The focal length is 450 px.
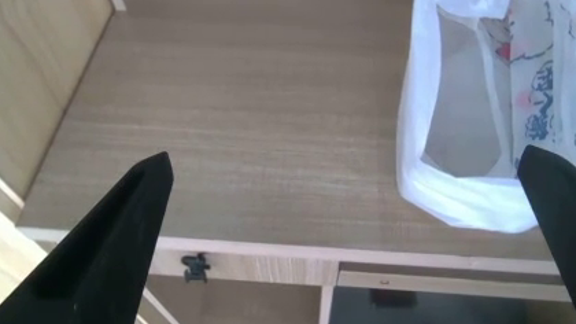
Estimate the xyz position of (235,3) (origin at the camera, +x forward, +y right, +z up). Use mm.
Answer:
(613, -71, 207)

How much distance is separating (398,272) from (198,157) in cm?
24.7

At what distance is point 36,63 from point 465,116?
1.447 ft

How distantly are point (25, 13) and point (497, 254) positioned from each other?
1.598 feet

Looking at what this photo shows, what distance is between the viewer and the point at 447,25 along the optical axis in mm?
548

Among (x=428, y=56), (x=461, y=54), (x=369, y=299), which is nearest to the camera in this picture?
(x=428, y=56)

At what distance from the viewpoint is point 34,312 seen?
0.255 feet

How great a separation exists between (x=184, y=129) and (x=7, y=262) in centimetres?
27.3

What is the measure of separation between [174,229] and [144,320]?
44.6 cm

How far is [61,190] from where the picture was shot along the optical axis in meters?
0.448

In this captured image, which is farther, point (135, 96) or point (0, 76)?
point (135, 96)

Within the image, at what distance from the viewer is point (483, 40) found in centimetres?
54.1

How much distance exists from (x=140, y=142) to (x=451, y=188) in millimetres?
311

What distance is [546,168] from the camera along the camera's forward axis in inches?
4.54

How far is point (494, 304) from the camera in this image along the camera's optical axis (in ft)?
3.488

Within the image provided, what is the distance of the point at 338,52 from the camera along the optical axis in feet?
1.827

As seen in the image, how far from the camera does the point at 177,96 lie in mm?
517

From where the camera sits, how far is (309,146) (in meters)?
0.475

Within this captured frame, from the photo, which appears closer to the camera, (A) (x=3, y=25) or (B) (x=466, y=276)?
(A) (x=3, y=25)

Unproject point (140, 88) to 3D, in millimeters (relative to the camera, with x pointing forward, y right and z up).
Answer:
(525, -168, 82)

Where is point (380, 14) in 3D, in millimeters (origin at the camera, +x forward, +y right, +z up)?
(599, 119, 190)

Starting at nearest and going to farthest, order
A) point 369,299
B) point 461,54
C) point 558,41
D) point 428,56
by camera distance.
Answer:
point 428,56, point 558,41, point 461,54, point 369,299

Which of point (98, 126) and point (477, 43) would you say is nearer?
point (98, 126)
